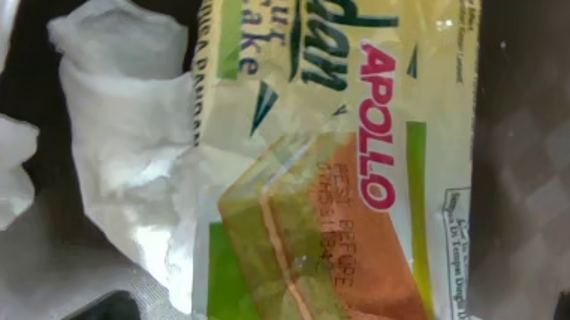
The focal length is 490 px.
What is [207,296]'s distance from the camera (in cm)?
7.9

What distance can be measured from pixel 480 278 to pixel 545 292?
1.00 inches

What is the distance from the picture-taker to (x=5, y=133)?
3.20 inches

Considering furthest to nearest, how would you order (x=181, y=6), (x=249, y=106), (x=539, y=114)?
(x=539, y=114)
(x=181, y=6)
(x=249, y=106)

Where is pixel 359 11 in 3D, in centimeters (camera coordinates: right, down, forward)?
(1.3, -2.5, 8.0)

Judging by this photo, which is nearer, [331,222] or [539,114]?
[331,222]

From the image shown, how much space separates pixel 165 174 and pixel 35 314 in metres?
0.053

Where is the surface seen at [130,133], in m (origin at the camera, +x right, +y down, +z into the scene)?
(-0.026, -0.005, 0.087)

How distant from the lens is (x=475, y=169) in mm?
127

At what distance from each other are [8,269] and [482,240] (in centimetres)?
11.6

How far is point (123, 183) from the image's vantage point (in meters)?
0.087

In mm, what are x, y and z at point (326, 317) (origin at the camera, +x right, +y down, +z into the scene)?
(7, 26, 82)

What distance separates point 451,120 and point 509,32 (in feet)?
0.174

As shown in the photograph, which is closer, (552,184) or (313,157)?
(313,157)

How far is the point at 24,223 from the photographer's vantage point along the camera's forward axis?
0.108 m

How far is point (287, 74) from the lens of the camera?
0.264 feet

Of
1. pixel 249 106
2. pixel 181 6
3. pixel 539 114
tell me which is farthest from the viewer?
pixel 539 114

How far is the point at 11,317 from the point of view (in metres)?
0.113

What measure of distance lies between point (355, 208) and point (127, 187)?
0.128ft

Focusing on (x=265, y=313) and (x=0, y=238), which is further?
(x=0, y=238)

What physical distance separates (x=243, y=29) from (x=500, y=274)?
0.106 metres

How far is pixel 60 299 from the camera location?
11.4 cm

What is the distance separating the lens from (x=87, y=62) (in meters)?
0.085
